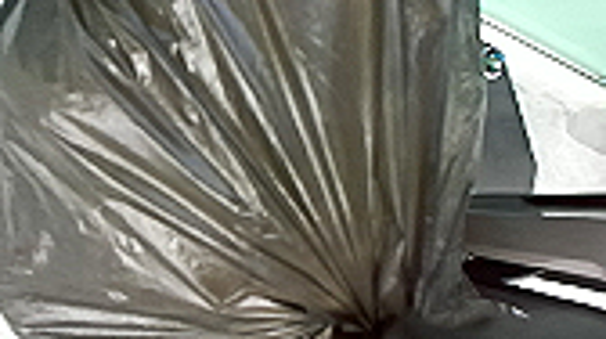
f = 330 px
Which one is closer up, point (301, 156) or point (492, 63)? Point (301, 156).
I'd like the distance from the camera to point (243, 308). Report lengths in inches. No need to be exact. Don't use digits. Six inches.
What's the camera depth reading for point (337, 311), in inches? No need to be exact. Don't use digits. Six inches.
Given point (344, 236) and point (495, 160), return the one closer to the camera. Point (344, 236).
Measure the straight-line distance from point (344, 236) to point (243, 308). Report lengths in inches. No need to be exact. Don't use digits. Two inches.
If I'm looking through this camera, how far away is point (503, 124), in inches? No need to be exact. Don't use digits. Twenty-two inches.
